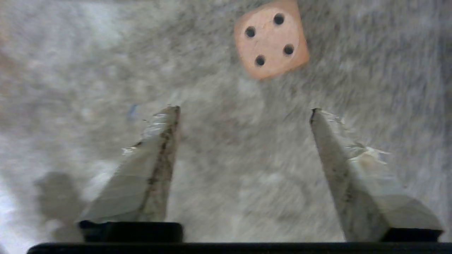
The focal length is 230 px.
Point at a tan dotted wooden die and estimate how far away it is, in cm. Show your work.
Position in the image: (270, 41)
Endpoints: (237, 48), (302, 30)
Span in the image = sqrt((302 - 237)^2 + (48 - 30)^2) = 67 px
Actual span ≈ 4.5 cm
Depth = focal length * actual span / span in the image = 230 * 4.5 / 67 = 15.4 cm
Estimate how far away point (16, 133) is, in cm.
38.6
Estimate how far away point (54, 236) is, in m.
0.469
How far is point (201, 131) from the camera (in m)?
0.263
